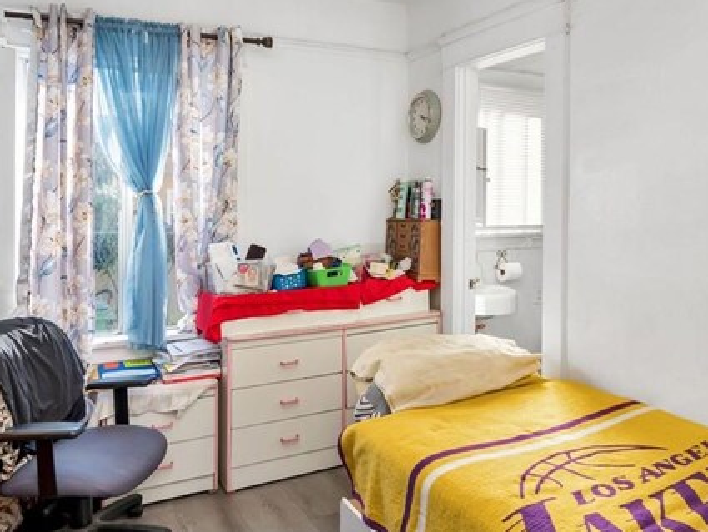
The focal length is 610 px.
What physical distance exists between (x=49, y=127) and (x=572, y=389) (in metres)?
2.70

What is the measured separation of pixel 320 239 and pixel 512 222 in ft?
4.97

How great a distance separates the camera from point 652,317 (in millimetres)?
2386

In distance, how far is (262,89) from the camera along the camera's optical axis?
11.7ft

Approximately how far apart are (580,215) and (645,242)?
1.17ft

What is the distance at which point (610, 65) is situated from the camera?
2472 millimetres

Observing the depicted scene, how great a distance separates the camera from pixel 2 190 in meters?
3.05

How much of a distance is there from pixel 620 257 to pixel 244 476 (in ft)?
7.03

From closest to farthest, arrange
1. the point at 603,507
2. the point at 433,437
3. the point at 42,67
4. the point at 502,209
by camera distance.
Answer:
the point at 603,507
the point at 433,437
the point at 42,67
the point at 502,209

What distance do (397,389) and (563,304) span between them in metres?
0.94

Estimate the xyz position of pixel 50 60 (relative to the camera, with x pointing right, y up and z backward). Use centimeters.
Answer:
(-144, 98, -299)

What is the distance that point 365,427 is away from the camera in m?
2.27

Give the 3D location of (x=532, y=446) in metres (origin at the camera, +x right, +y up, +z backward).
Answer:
(0.59, -0.60, -2.03)

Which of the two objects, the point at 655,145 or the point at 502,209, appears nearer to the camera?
the point at 655,145

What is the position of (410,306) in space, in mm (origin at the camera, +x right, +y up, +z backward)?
(347, -239, -3696)

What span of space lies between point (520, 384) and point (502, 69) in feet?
8.25

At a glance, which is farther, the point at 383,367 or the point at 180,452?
the point at 180,452

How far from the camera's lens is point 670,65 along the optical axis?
2229 millimetres

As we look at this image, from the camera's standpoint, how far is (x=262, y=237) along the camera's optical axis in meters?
3.64

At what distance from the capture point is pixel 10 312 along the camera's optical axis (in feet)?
10.2

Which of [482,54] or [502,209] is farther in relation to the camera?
[502,209]

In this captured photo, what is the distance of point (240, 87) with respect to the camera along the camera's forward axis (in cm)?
344

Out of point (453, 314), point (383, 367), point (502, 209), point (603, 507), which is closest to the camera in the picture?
point (603, 507)
